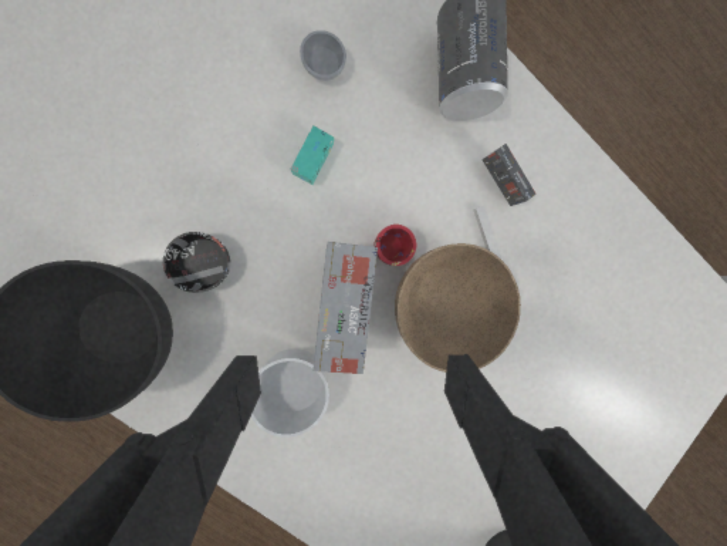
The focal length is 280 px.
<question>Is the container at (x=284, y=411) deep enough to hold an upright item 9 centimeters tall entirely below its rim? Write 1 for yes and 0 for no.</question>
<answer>0</answer>
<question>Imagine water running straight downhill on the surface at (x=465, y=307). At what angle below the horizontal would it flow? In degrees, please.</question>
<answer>roughly 1°</answer>
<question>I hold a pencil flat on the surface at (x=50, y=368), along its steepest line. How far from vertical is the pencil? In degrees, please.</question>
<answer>roughly 33°</answer>
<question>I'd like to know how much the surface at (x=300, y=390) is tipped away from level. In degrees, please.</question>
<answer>roughly 0°</answer>
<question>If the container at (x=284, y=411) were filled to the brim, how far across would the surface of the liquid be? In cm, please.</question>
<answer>roughly 8 centimeters</answer>
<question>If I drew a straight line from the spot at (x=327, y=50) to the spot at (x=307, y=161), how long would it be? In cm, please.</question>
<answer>roughly 14 centimeters</answer>
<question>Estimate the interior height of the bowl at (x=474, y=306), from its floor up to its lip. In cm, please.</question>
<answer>roughly 5 centimeters</answer>
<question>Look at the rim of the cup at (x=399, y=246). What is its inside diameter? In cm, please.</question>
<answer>roughly 4 centimeters</answer>
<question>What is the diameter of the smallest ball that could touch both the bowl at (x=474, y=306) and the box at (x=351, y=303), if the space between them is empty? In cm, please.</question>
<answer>roughly 3 centimeters</answer>
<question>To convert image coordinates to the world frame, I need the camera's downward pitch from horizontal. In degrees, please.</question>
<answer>roughly 82°</answer>
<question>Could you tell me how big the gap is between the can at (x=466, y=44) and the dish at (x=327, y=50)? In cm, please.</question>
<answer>roughly 11 centimeters</answer>
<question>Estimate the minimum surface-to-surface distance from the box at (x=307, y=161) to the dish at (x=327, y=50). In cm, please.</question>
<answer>roughly 6 centimeters</answer>
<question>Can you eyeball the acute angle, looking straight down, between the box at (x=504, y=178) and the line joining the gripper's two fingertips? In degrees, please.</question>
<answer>roughly 55°</answer>
